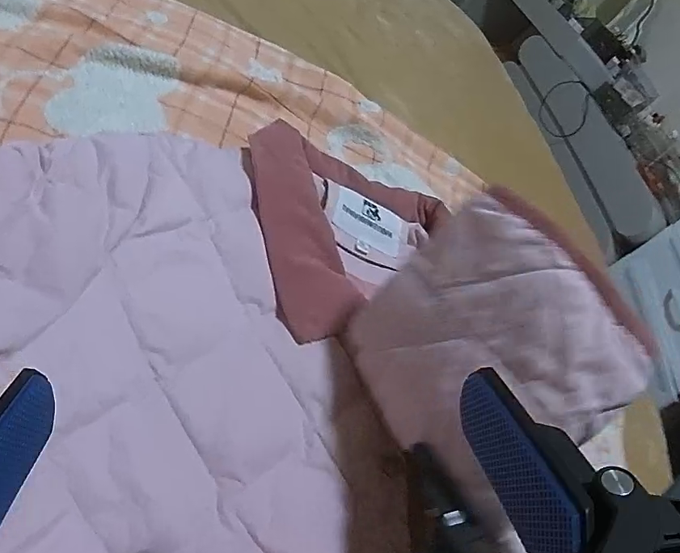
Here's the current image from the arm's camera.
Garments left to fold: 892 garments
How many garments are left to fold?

892 garments

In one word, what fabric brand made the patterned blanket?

Unknown

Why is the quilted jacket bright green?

The quilted jacket is actually pale pink, not bright green.

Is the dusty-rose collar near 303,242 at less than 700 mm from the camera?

Yep.

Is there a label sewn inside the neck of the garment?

Yes, there is.

